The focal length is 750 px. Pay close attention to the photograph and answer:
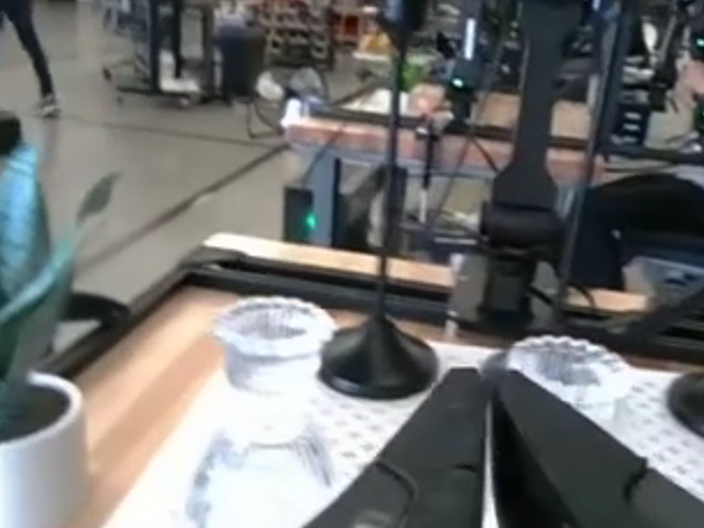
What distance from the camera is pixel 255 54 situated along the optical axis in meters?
5.447

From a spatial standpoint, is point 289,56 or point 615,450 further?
point 289,56

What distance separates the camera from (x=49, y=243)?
19.63 inches

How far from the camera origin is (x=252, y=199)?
4.104 m

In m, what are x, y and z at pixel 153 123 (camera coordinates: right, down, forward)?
(-1.360, -0.972, 5.356)

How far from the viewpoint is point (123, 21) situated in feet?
18.647

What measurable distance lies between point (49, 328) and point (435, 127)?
1490mm

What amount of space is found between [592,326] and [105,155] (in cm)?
429.0

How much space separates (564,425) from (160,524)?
0.241 metres

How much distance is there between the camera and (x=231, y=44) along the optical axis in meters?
5.444

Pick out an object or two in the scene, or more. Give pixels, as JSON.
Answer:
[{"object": "glass candle holders", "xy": [271, 365]}]

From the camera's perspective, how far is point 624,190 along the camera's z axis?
213.2cm

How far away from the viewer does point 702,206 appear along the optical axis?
208.3 cm

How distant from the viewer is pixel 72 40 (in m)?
5.730

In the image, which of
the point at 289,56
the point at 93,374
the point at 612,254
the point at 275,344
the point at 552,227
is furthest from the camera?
the point at 289,56

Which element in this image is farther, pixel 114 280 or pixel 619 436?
pixel 114 280

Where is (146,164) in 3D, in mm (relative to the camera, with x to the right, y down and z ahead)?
(-1198, -581, 4554)

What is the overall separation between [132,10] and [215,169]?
1.837 m
